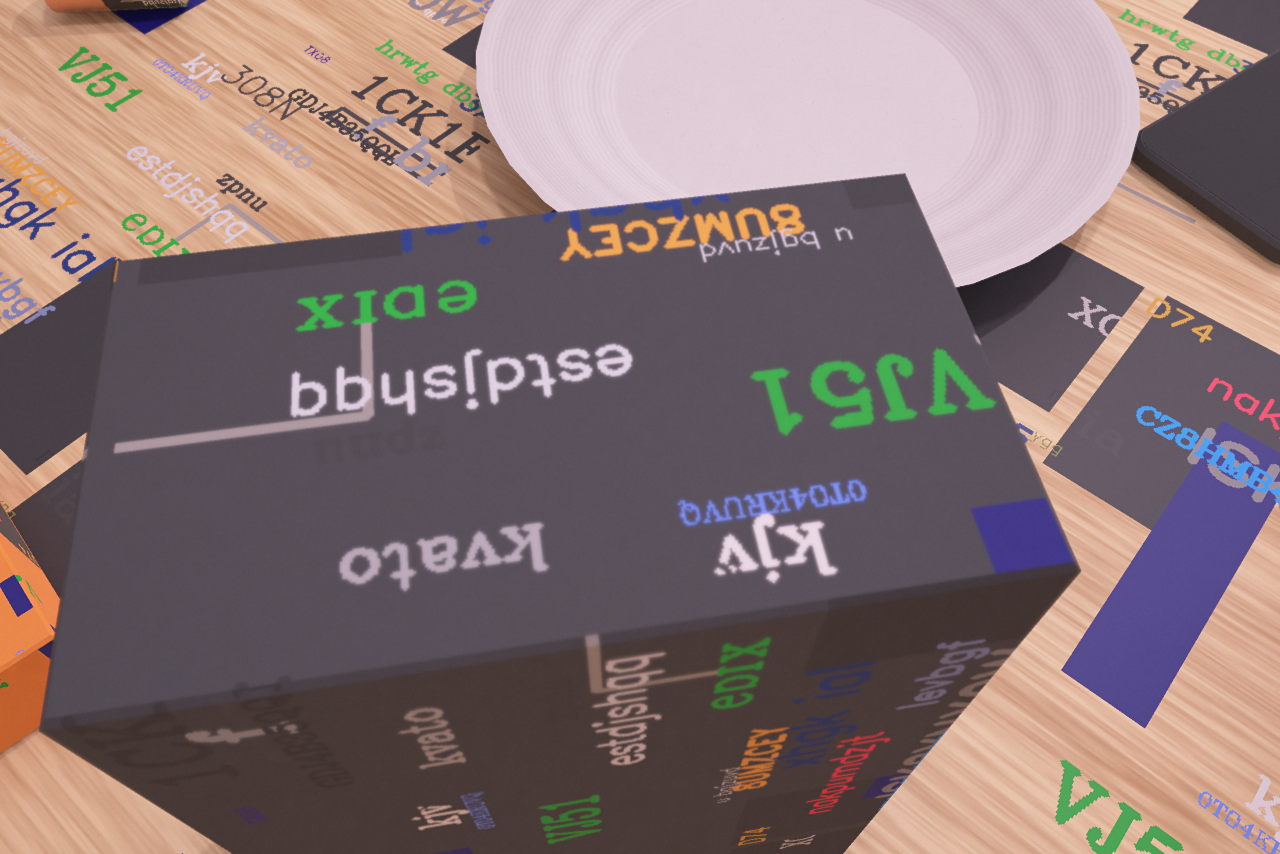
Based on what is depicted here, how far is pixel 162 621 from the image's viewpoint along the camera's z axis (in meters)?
0.098

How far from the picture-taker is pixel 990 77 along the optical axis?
0.385m

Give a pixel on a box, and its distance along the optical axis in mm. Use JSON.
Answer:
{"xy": [547, 531], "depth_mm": 104}

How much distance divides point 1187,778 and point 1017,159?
208mm

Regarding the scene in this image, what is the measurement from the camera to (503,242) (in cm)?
12.6

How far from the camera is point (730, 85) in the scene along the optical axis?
0.385m

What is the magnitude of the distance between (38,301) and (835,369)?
30.5 centimetres

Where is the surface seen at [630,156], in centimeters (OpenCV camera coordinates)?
(-0.3, -9.5, 36.0)

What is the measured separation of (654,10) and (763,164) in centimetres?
9.5

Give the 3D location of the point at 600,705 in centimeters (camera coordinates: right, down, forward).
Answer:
(-0.4, 3.1, 11.3)

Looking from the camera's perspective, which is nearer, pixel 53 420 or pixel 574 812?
pixel 574 812

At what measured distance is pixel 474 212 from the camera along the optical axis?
0.352 m

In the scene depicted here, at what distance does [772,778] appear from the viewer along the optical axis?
0.153m

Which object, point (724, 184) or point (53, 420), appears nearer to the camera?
point (53, 420)

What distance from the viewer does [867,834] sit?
240mm

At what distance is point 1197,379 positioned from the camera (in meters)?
0.315

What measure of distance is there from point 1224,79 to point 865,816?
34.5 centimetres

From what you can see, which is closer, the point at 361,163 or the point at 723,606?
the point at 723,606
